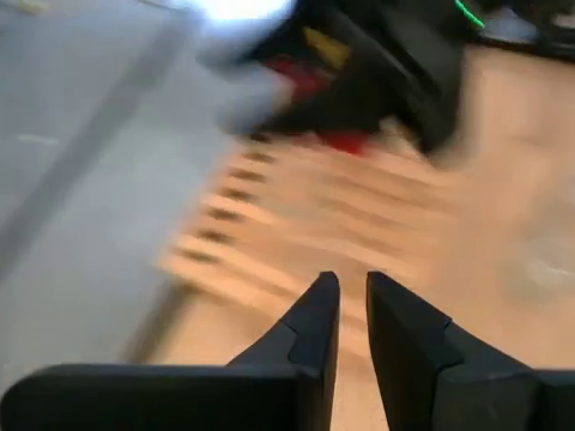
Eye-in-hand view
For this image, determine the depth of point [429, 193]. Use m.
0.399
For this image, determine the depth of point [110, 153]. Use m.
1.813
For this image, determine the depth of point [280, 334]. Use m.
0.069
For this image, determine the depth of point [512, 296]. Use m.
0.498
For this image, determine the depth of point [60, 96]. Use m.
2.032
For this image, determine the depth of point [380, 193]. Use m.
0.407
